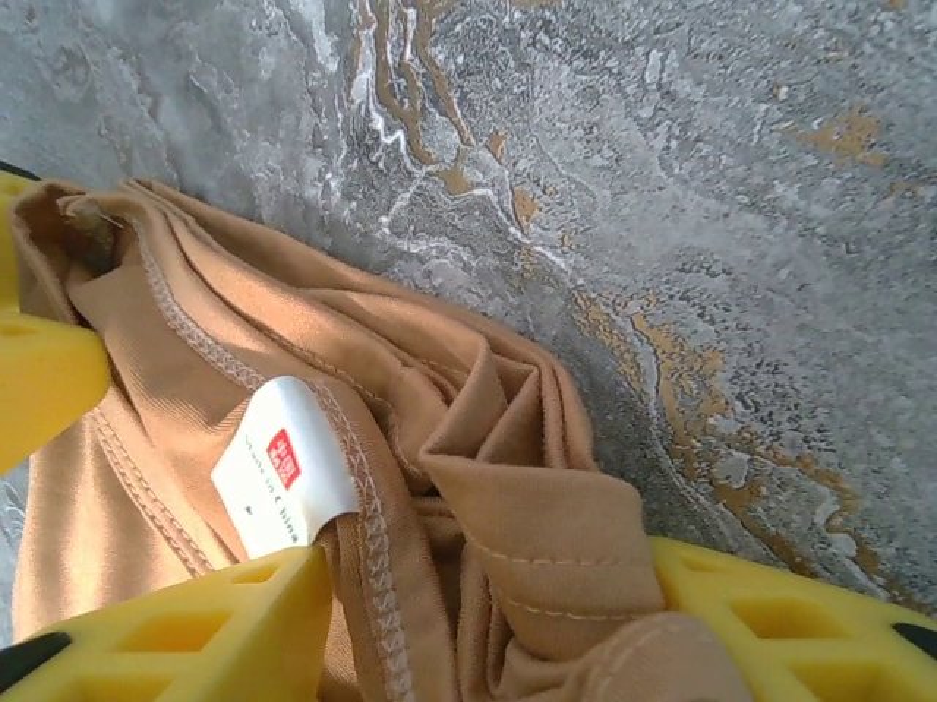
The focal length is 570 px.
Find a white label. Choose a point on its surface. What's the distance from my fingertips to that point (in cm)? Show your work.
Where the fingertips would meet: pixel (476, 567), depth ≈ 9.3 cm
White label: pixel (281, 478), depth ≈ 8.9 cm
Forward = object depth − fingertip depth = 8.9 − 9.3 = -0.4 cm
Right of the fingertips ≈ -3.1 cm
Down from the fingertips ≈ -1.5 cm
Total distance = √(forward² + right² + down²) = √((-0.4)² + (-3.1)² + (-1.5)²) = 3.5 cm
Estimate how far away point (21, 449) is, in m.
0.103
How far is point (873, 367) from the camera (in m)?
0.077
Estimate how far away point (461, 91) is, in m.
0.105
